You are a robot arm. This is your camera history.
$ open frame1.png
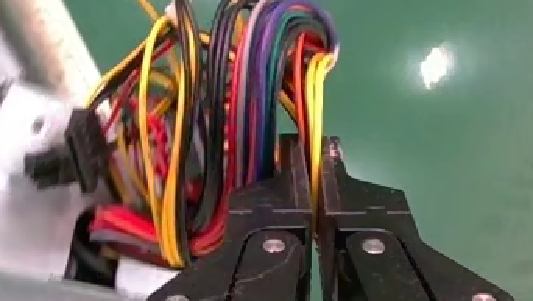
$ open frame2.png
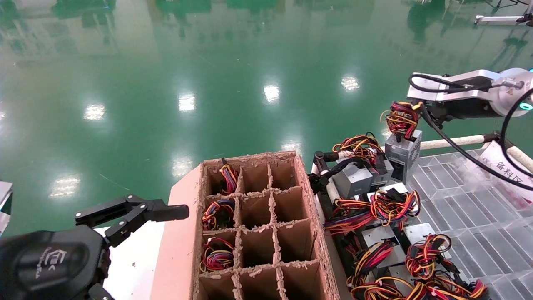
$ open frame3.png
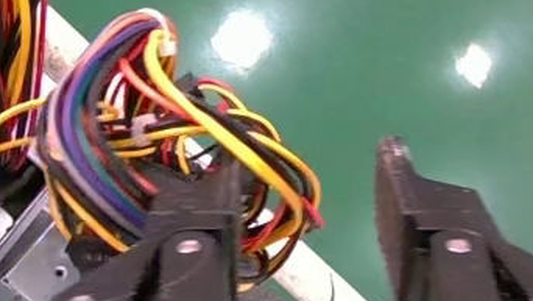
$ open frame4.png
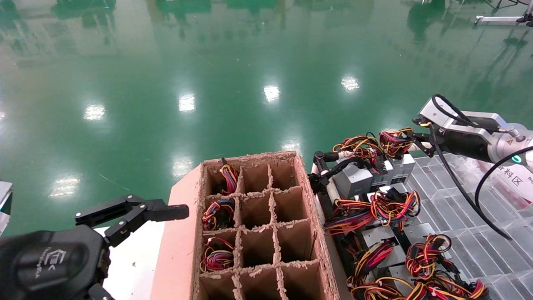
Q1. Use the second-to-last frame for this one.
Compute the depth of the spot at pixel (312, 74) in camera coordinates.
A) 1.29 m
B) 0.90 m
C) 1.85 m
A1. C) 1.85 m

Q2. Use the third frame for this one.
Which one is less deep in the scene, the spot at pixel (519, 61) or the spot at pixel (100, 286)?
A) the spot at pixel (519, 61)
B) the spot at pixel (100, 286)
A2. B) the spot at pixel (100, 286)

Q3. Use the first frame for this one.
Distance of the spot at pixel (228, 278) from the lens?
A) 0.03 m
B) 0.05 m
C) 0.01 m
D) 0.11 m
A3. D) 0.11 m

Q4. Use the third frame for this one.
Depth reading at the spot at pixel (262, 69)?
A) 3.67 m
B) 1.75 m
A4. B) 1.75 m

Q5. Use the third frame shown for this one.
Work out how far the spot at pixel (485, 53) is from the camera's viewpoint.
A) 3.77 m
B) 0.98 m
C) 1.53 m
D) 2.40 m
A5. D) 2.40 m

